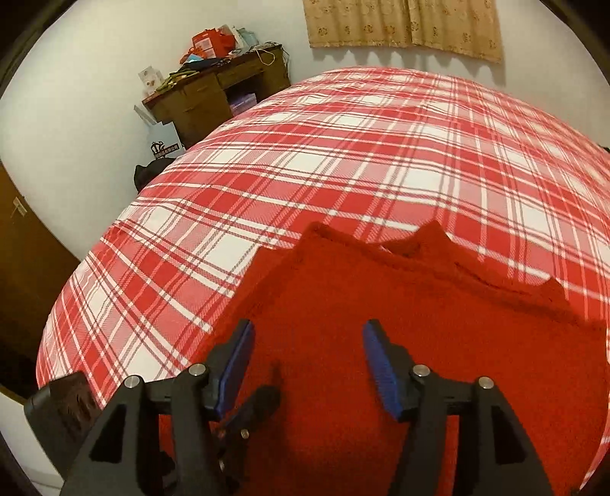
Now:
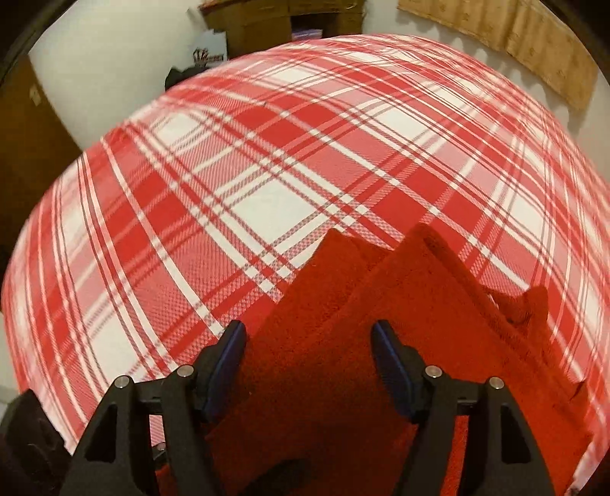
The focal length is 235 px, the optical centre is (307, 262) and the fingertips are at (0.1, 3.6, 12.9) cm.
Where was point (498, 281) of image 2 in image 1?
[394, 235]
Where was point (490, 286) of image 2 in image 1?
[387, 241]
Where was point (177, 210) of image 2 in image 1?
[171, 270]
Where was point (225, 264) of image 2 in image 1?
[206, 291]
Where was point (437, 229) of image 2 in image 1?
[334, 224]
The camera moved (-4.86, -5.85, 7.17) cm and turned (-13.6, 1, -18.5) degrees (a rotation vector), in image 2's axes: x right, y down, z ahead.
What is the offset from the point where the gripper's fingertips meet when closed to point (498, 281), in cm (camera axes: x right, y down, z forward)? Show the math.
Same point in image 1: (394, 235)
Lens distortion: too large to triangulate
Depth by eye ~ 12.7 cm
Right of the camera ~ 13.8 cm
Down from the camera ~ 1.3 cm
Offset = (right, down, depth) - fingertips = (13.8, 1.3, 12.7) - (0.1, 3.6, 12.9) = (13.7, -2.3, -0.2) cm
Between the fingers? no
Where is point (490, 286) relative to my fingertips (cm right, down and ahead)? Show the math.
Same point in image 1: (387, 241)
Lens distortion: too large to triangulate
Depth by eye ~ 12.7 cm
Right of the camera ~ 12.8 cm
Down from the camera ~ 1.7 cm
Offset = (right, down, depth) - fingertips = (12.8, 1.7, 12.7) - (0.1, 3.6, 12.9) = (12.7, -1.9, -0.2) cm
Between the fingers? no
